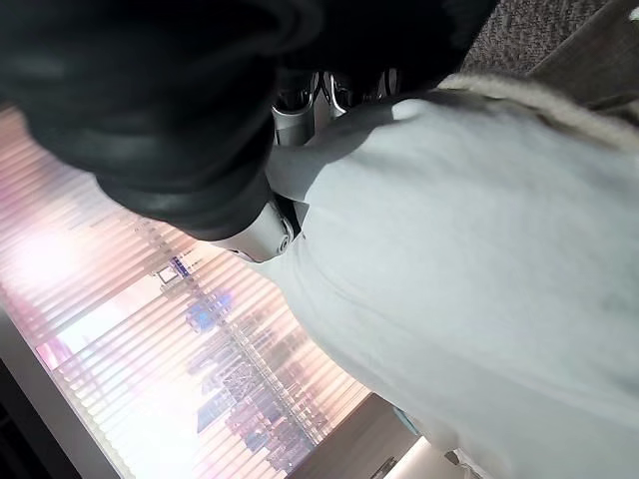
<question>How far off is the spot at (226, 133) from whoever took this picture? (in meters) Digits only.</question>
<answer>0.061</answer>
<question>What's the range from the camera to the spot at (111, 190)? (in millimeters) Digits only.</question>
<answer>68</answer>
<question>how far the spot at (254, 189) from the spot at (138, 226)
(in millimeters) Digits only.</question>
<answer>1371</answer>
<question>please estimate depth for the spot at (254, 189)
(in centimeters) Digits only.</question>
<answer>7.7</answer>
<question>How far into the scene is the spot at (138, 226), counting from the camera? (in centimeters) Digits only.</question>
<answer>127.7</answer>
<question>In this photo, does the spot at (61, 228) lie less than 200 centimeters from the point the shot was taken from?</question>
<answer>yes</answer>
